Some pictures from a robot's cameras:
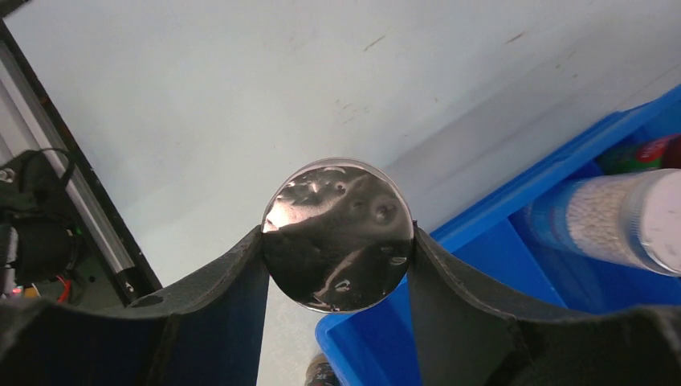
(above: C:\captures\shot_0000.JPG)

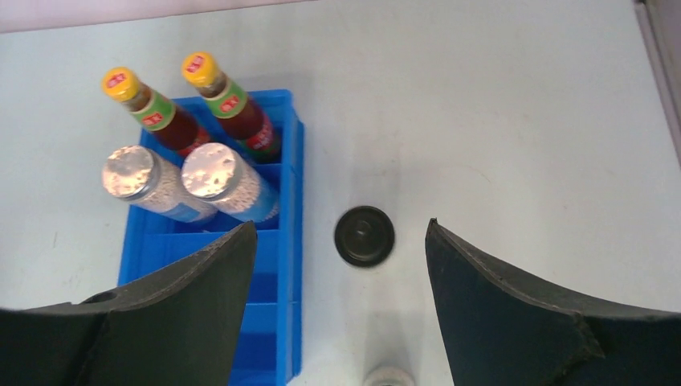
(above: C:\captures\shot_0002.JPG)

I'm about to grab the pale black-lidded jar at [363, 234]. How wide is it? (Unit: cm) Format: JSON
{"answer_cm": 6.0}
